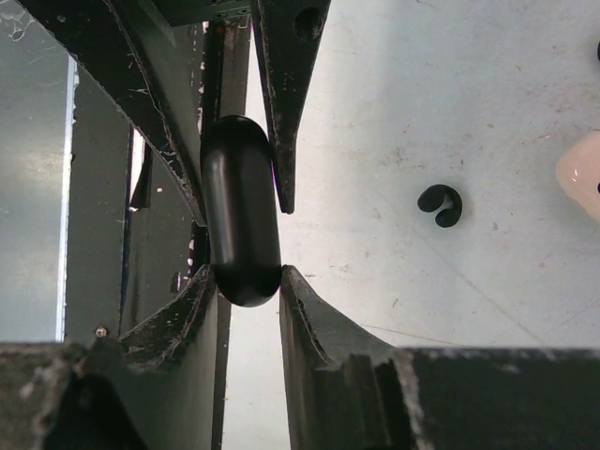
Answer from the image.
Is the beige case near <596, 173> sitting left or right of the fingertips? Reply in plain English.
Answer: To reach the beige case near <596, 173>, the hand has to go right.
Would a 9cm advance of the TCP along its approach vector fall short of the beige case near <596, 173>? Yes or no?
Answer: no
